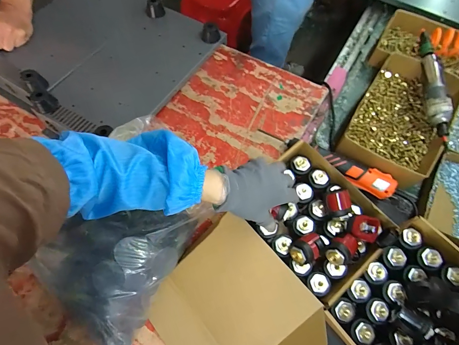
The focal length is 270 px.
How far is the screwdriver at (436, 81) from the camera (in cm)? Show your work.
Edge pixels: (426, 33), (445, 142)
Physical span parallel to the image plane ≈ 23.2 cm
Apparent span = √((445 − 426)² + (142 − 33)²) = 111 px
Depth = focal length × physical span / apparent span = 270 × 23.2 / 111 = 56.4 cm
